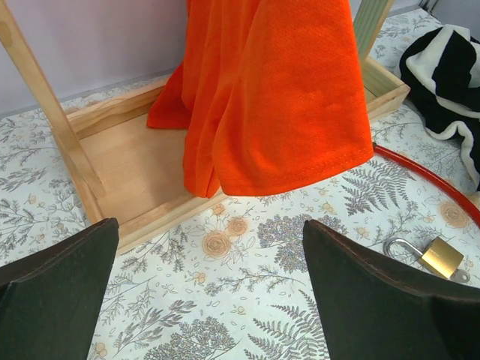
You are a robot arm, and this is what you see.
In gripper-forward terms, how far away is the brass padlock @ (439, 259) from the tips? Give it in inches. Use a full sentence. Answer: Looking down the gripper's axis, the fingertips are behind the brass padlock @ (439, 259) by 4.6 in.
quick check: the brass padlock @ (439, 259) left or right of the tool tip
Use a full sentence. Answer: With respect to the fingers, the brass padlock @ (439, 259) is located on the right.
